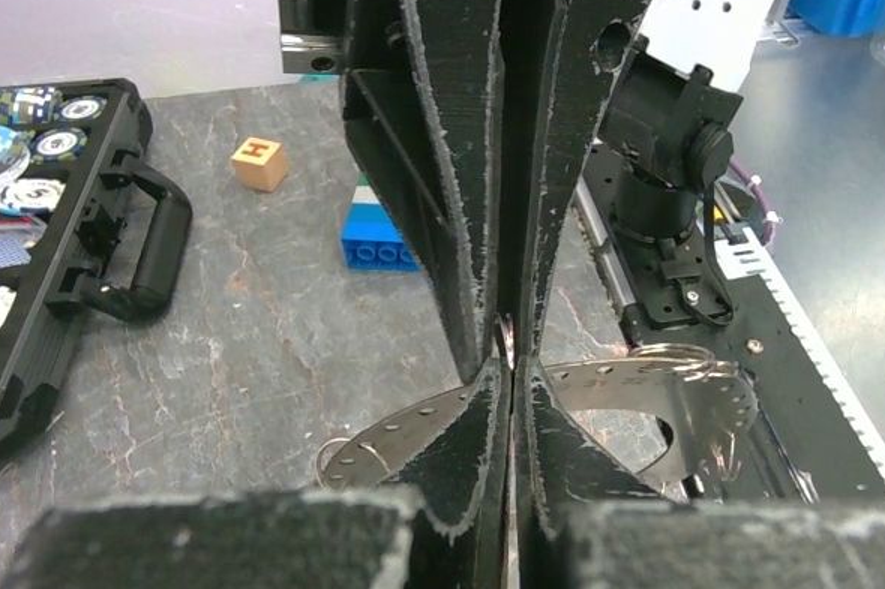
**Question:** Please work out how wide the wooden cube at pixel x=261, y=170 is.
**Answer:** 4.0 cm

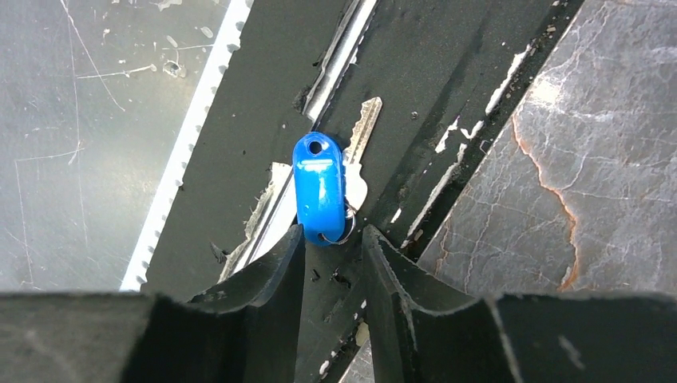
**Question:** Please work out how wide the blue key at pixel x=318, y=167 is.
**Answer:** 2.0 cm

